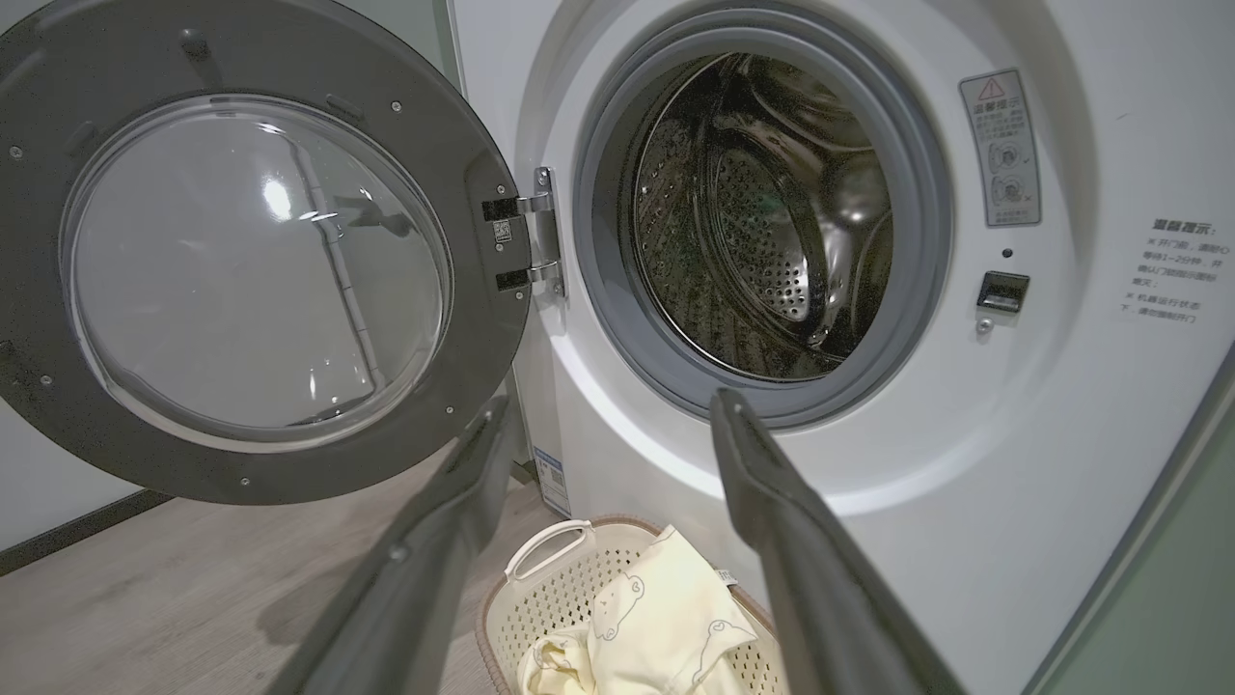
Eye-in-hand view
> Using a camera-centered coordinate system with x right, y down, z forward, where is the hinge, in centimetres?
(-7.9, -11.9, 51.9)
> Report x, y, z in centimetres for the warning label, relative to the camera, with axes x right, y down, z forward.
(20.7, -10.7, 24.4)
